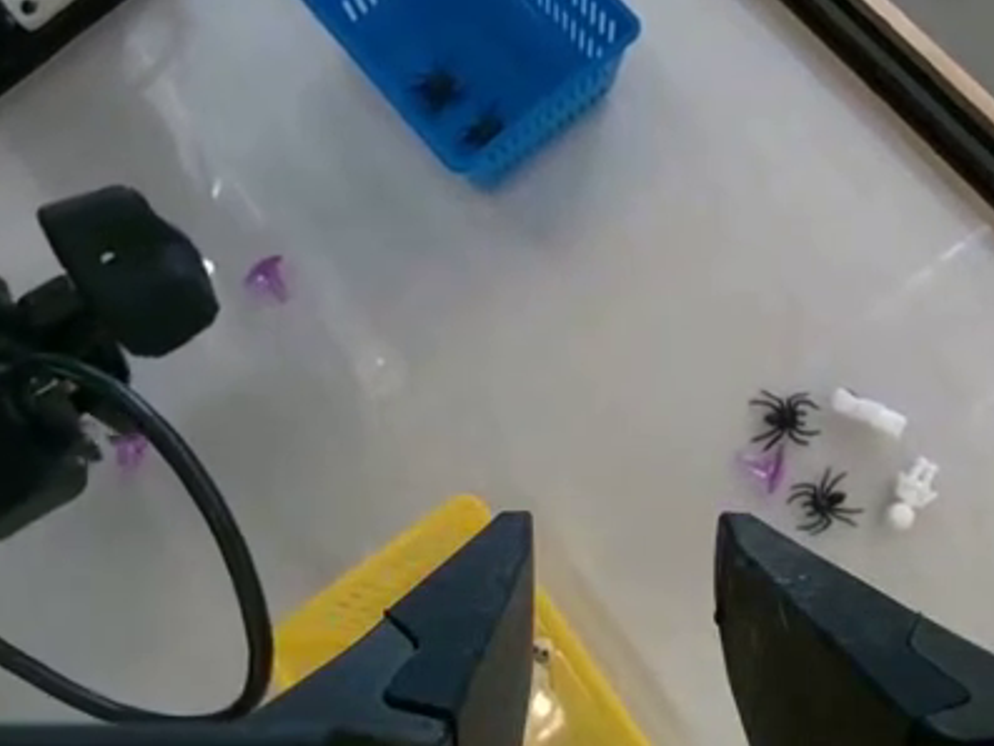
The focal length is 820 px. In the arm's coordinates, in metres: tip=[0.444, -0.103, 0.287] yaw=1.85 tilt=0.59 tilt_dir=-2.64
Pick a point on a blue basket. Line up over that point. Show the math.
Blue basket: at (474, 63)
Where the gripper would land: (678, 591)
Gap right in the picture ≈ -0.102 m
Gap up in the picture ≈ 0.279 m
Picture right, in the arm's axes = (cos(yaw), sin(yaw)) = (cos(1.85), sin(1.85)) = (-0.276, 0.961)
Picture up, in the arm's axes = (-sin(yaw), cos(yaw)) = (-0.961, -0.276)
Move = gap right × picture right + gap up × picture up = -0.102 × (-0.276, 0.961) + 0.279 × (-0.961, -0.276) = (-0.240, -0.175) m
New position = tip + move = (0.444, -0.103) + (-0.240, -0.175) = (0.204, -0.278) m
Distance to move = √((-0.240)² + (-0.175)²) = 0.297 m
Lined up to begin with (within 0.02 m)? 0.297 ≥ 0.02, so no
